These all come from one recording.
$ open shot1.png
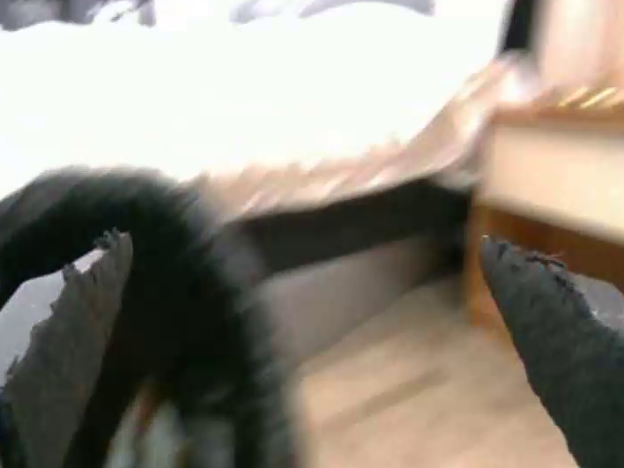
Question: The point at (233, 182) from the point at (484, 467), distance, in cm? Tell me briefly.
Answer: Straight line: 59.1 cm.

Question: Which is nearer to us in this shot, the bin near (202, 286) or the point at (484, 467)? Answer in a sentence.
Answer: It looks like the bin near (202, 286) is nearer.

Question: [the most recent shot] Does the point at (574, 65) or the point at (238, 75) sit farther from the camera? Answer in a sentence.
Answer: The point at (574, 65) is deeper.

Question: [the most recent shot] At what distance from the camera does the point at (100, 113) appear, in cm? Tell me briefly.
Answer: Roughly 61.8 cm.

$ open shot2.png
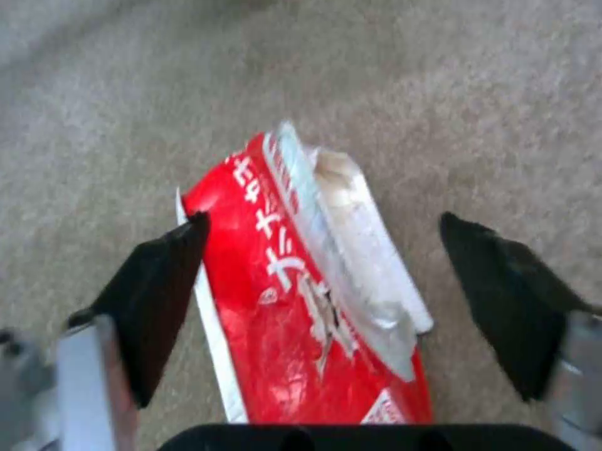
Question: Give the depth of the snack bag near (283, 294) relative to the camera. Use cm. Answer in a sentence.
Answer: It's roughly 14.7 cm from the lens.

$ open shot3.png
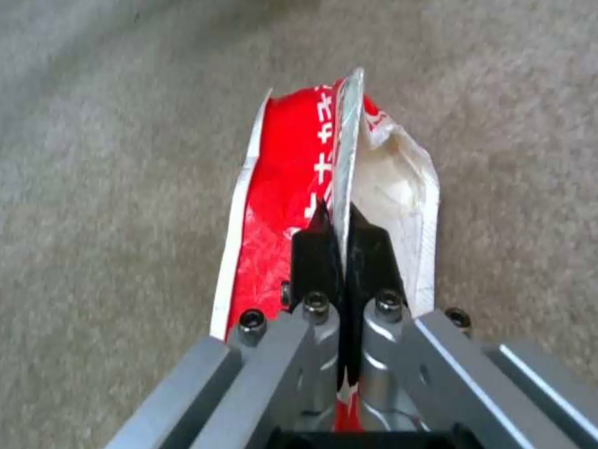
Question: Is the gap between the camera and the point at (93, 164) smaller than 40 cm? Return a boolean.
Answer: True

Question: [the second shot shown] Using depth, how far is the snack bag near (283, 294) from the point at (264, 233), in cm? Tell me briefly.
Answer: Approximately 2.9 cm.

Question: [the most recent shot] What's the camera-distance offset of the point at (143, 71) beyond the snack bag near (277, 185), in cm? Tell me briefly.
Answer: Around 10.7 cm deeper.

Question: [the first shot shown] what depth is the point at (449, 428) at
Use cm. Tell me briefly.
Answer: Roughly 86.9 cm.

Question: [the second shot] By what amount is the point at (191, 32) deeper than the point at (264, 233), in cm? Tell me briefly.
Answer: Roughly 10.3 cm farther from the camera.

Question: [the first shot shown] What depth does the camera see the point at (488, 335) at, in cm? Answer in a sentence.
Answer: It's 116.7 cm away.

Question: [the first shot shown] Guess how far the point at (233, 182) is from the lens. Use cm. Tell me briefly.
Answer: About 76.1 cm from the camera.

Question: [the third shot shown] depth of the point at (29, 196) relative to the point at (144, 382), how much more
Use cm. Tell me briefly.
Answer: Roughly 8.7 cm farther from the camera.

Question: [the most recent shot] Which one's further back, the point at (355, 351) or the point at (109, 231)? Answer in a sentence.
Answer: I'd go with the point at (109, 231).

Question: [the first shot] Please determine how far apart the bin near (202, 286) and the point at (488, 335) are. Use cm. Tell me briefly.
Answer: Roughly 106.7 cm.

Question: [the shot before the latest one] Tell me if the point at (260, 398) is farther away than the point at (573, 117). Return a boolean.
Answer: False

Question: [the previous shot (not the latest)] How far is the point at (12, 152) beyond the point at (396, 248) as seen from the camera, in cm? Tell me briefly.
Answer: by 10.1 cm

